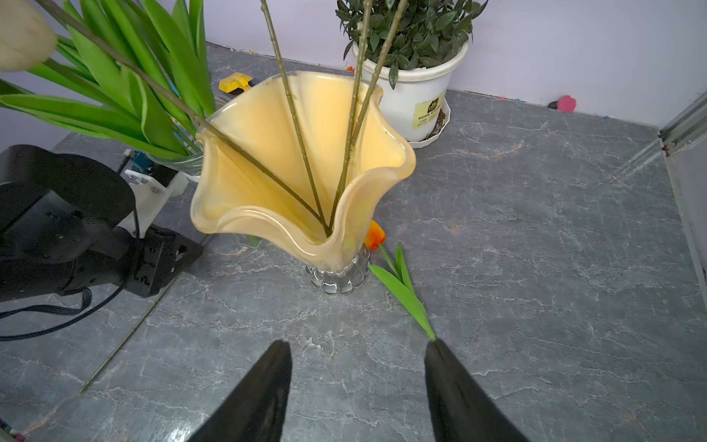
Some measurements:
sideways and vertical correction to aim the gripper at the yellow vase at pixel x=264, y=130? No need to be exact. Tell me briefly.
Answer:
Just 8 cm left and 6 cm up.
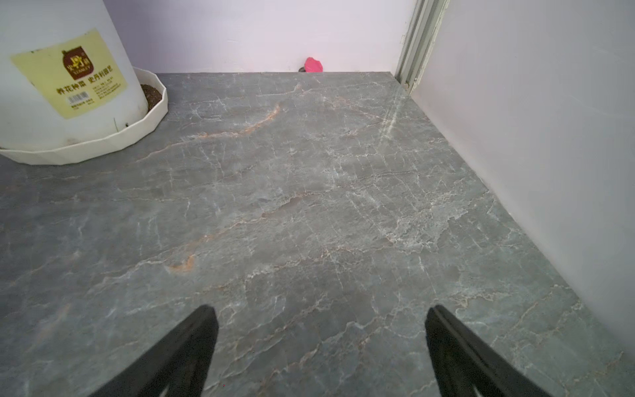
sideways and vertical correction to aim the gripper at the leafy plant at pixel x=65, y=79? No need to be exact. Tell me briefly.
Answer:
Just 21 cm left and 8 cm up.
